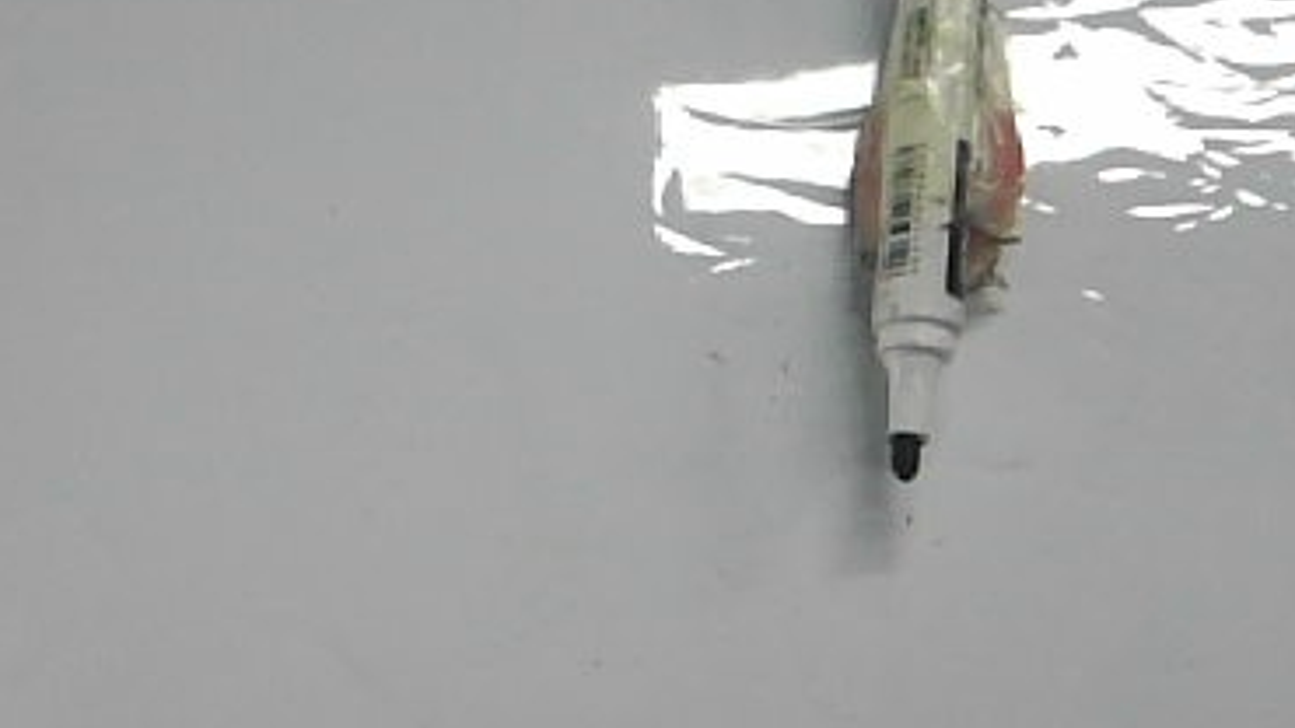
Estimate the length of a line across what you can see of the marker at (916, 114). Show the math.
Actual size ≈ 1.8 cm
Opposite edges: (876, 113), (981, 116)
Size in pixels = √((981 − 876)² + (116 − 113)²) = 105 px
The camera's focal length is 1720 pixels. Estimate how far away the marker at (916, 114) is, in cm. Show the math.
Distance from the camera = focal length × actual size ÷ size in pixels = 1720 × 1.8 ÷ 105 = 29.5 cm
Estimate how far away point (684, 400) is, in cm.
30.9
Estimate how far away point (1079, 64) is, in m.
0.322
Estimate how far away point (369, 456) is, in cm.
31.2
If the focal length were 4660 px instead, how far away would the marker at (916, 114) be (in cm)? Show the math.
Distance from the camera = focal length × actual size ÷ size in pixels = 4660 × 1.8 ÷ 105 = 79.9 cm
